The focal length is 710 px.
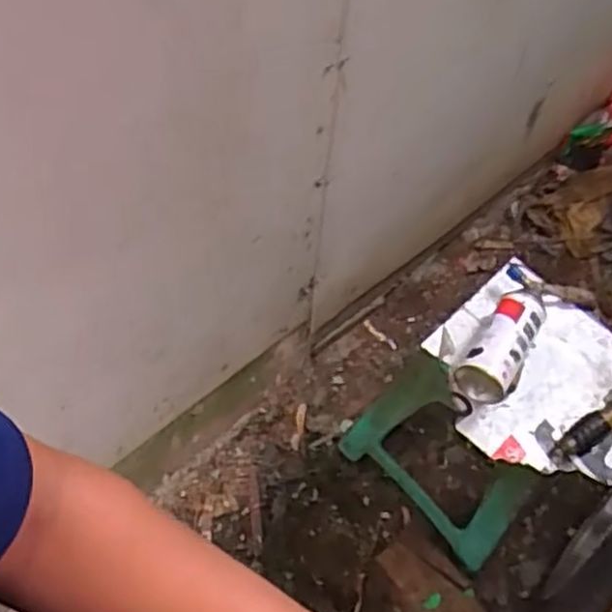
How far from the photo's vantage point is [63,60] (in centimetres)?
47.7

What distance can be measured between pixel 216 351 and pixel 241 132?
1.501 ft

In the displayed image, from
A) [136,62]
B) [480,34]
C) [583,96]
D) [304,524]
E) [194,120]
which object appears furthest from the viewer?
[583,96]

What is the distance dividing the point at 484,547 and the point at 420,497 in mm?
146

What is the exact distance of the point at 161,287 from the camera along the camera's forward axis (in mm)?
887

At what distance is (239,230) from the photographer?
94.2cm

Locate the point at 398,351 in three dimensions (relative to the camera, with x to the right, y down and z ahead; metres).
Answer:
(0.190, 0.091, 1.529)

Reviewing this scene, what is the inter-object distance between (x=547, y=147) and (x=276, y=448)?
0.890 meters

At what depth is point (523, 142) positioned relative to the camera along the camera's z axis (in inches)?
60.05

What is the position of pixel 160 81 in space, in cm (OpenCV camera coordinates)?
(-11.6, -17.9, 54.4)

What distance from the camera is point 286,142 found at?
3.002 ft

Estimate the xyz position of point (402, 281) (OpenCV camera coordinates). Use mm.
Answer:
(207, -56, 1573)

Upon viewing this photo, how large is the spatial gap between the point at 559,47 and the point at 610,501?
82.0cm

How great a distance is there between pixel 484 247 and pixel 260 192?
857mm

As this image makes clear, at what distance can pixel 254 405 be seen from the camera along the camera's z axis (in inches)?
57.05

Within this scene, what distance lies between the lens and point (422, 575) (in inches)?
49.69

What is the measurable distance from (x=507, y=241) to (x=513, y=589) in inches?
28.33

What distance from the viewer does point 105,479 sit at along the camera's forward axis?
40.4cm

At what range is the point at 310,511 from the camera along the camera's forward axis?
1398mm

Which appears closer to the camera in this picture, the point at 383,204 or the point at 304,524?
the point at 383,204

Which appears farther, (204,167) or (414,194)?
(414,194)

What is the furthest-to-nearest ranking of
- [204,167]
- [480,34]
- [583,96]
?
[583,96]
[480,34]
[204,167]

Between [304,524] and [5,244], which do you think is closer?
[5,244]
